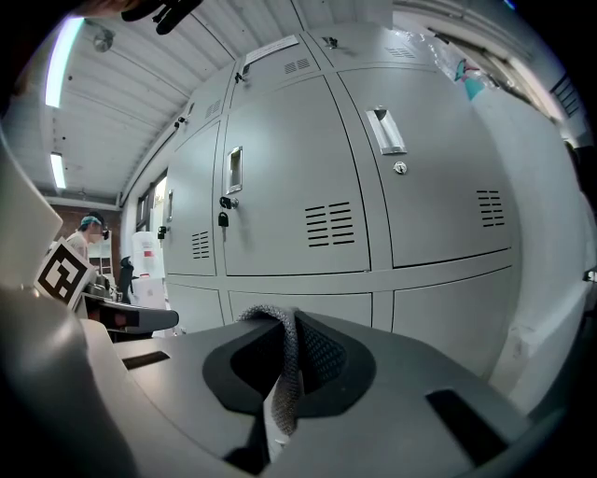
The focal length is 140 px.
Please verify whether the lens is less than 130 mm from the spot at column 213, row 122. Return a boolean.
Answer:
false
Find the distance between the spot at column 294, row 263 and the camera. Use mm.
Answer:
217
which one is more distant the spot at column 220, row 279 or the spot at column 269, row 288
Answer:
spot at column 220, row 279
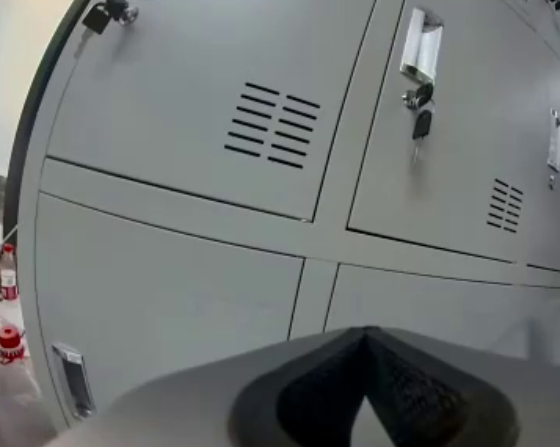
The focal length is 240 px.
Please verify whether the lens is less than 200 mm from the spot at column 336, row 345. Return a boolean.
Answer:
true
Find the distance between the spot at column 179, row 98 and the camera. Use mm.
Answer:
188
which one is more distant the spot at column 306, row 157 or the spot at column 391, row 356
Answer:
spot at column 306, row 157
